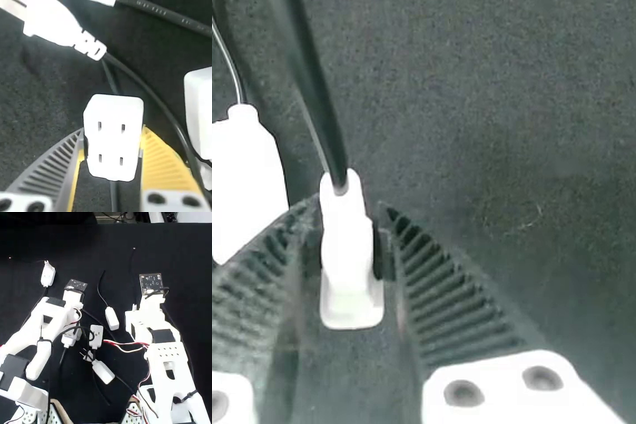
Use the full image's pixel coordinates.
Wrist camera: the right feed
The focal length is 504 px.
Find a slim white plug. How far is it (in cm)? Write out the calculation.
Pixel: (347, 275)
Opposite edges: (321, 249), (372, 249)
Size in pixels = 372 - 321 = 51 px
True size ≈ 1.2 cm
Depth = focal length × true size / size in pixels = 504 × 1.2 / 51 = 11.9 cm
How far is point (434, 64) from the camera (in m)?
0.194
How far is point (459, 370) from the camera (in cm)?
7.8
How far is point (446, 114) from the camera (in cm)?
19.0
